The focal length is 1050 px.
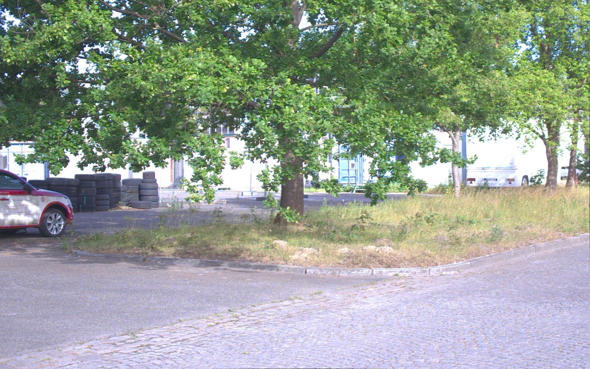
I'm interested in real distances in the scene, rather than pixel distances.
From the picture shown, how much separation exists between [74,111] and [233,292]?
5.72 meters

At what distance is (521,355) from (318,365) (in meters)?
1.71

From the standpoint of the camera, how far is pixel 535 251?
1846 cm

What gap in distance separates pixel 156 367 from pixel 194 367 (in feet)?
0.99

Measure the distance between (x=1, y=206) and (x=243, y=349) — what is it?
491 inches

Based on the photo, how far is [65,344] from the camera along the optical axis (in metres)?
9.08

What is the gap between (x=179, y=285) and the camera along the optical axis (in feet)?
43.8

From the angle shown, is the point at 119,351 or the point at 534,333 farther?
the point at 534,333

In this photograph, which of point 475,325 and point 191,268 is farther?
point 191,268

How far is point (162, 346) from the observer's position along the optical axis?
9.23 m

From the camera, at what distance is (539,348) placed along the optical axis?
29.2ft

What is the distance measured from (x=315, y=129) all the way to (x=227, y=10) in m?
2.12

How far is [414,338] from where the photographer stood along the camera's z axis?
9.48 meters

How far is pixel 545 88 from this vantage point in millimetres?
30045

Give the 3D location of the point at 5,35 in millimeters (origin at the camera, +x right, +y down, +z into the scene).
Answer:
(-4842, -2420, 17706)

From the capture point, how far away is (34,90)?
1845 centimetres

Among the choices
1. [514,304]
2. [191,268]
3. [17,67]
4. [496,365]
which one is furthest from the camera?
[17,67]

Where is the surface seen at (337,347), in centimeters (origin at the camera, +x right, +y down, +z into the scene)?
(38, 143, 906)

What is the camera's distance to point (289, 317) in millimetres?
10992

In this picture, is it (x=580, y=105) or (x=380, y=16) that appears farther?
(x=580, y=105)

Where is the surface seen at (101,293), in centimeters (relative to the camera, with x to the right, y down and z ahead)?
(-226, 132, 1244)

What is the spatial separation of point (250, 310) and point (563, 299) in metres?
3.65

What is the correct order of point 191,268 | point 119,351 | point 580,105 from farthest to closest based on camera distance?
point 580,105 > point 191,268 > point 119,351
